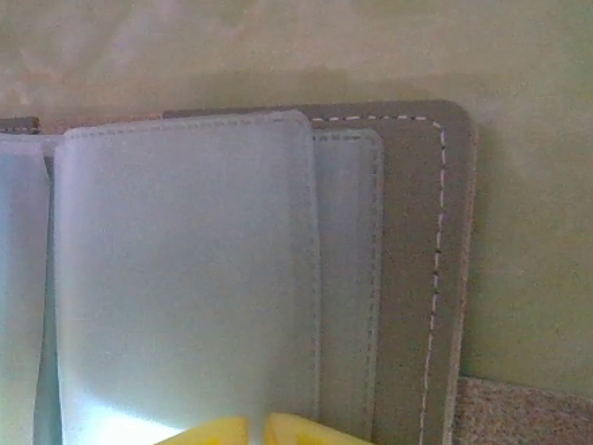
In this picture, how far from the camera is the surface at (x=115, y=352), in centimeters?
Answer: approximately 10.0 centimeters
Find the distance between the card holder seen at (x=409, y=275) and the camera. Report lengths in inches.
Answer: approximately 3.2 inches
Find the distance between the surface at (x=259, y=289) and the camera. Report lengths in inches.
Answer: approximately 3.5 inches
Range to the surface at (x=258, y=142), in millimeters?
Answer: approximately 88 millimeters
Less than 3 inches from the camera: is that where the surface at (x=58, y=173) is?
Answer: no
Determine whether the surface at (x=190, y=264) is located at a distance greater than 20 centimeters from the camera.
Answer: no
